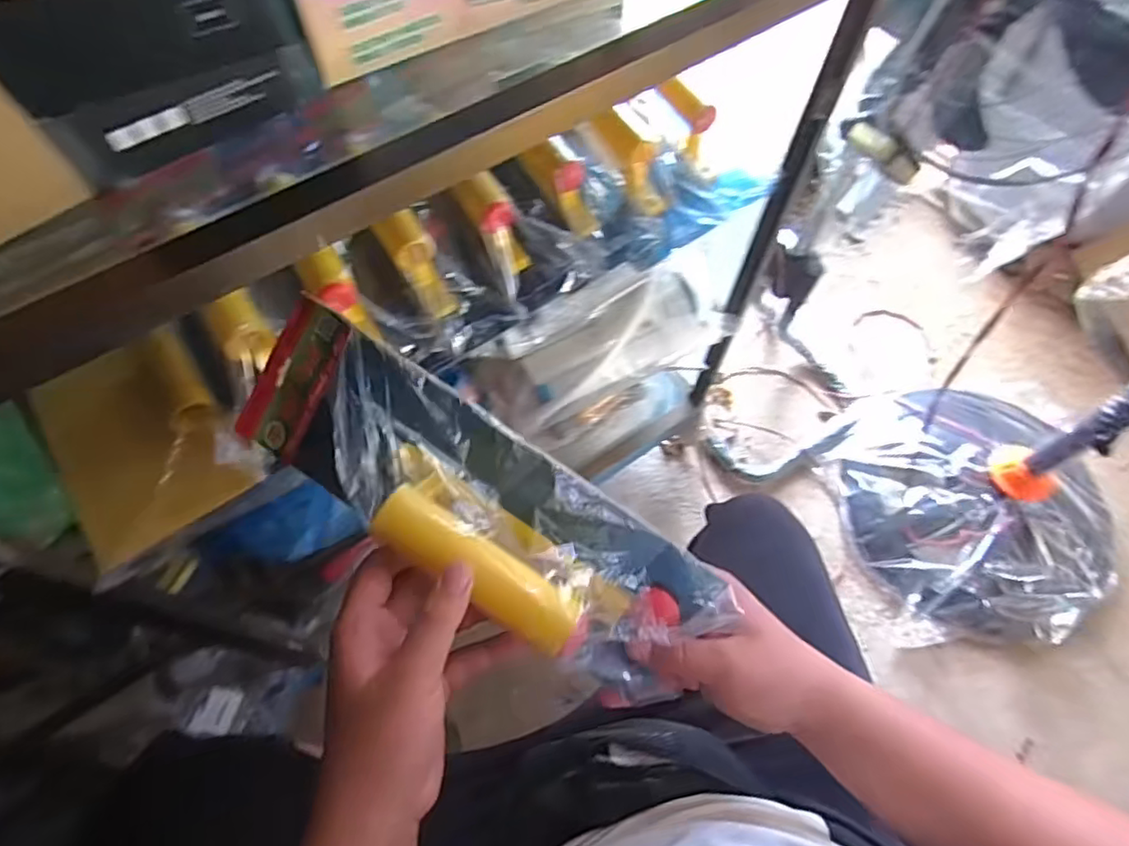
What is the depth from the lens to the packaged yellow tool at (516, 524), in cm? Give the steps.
Opposite edges: (283, 329), (718, 632)
Actual size parallel to the image plane ≈ 33.4 cm
Size in pixels = √((718 - 283)² + (632 - 329)²) = 530 px
Focal length ≈ 630 px
Depth = focal length · actual size / size in pixels = 630 · 33.4 / 530 = 39.7 cm
